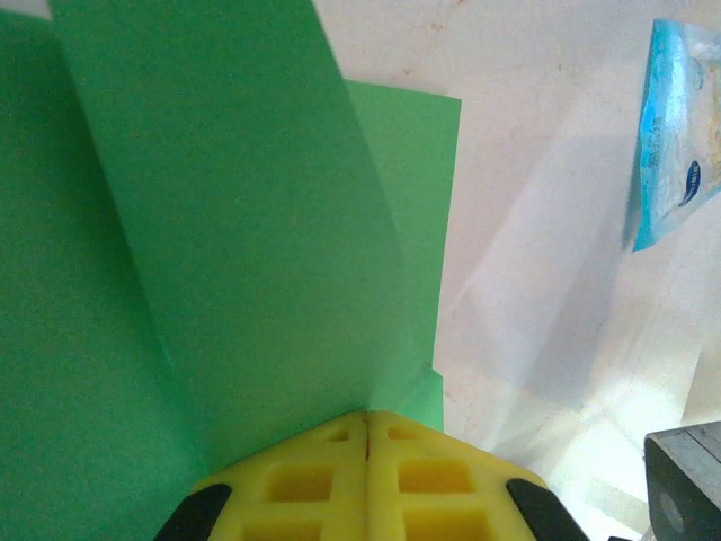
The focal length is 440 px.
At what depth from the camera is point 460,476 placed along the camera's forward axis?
6.9cm

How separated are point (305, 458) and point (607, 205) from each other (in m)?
0.16

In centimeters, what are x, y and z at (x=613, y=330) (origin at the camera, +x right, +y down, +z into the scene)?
(12.7, 3.1, 22.1)

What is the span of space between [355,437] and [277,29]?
0.07m

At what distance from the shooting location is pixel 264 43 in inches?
2.36

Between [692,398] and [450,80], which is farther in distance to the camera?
[692,398]

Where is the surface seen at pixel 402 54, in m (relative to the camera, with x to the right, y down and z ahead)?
(0.008, -0.039, 0.080)

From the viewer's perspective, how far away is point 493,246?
0.12 m

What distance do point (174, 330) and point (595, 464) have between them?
27.6 cm

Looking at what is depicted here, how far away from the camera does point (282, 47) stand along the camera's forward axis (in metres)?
0.06

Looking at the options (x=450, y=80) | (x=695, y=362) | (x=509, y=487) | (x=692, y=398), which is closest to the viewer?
(x=509, y=487)

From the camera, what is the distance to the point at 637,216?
0.677 feet

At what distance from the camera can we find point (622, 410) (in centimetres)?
27.6

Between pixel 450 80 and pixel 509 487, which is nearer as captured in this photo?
pixel 509 487

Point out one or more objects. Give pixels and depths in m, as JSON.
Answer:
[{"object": "paper", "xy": [227, 225], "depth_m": 0.062}]

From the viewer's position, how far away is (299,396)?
7.9 centimetres

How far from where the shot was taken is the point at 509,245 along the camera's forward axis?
12.4 centimetres

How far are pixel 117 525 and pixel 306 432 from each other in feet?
0.10
